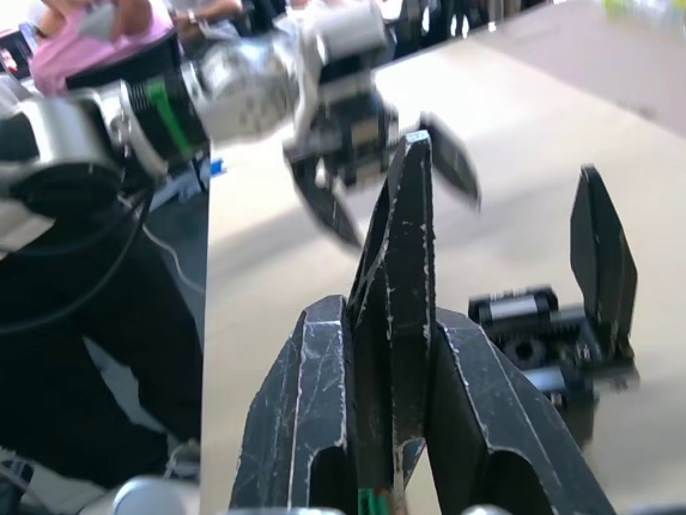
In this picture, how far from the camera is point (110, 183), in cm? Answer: 33.4 centimetres
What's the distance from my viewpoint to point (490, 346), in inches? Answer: 2.9 inches
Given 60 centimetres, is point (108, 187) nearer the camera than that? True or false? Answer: true
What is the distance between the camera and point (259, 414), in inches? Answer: 2.5 inches
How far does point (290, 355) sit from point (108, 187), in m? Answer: 0.312 metres
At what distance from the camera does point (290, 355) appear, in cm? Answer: 7.1 centimetres
